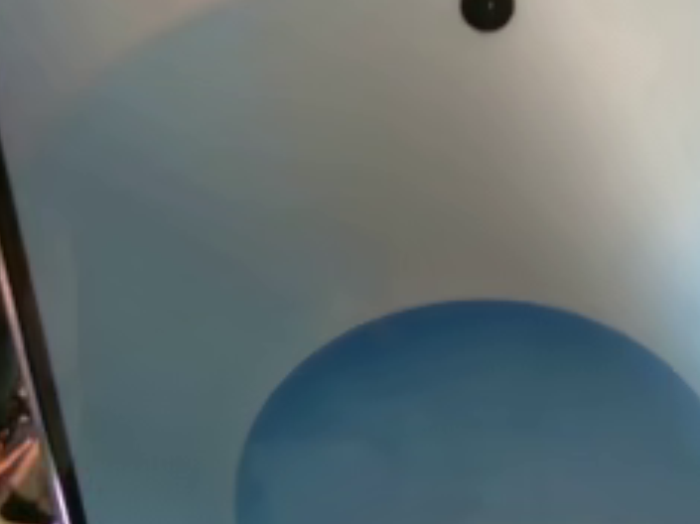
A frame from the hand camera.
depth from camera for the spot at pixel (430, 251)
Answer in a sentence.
The distance from the camera to the spot at pixel (430, 251) is 6.9 cm.
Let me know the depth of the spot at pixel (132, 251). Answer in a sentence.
The distance between the camera and the spot at pixel (132, 251) comes out to 7.2 cm.
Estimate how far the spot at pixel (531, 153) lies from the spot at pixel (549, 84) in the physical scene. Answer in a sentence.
Going straight from the spot at pixel (549, 84) to the spot at pixel (531, 153) covers 0.5 cm.
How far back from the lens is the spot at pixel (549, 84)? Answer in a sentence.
Seen from the camera, the spot at pixel (549, 84) lies at a depth of 6.4 cm.
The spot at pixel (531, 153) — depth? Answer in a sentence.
Along the camera's viewing axis, the spot at pixel (531, 153) is 6.6 cm out.
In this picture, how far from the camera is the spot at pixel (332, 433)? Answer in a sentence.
The distance between the camera and the spot at pixel (332, 433) comes out to 7.5 cm.
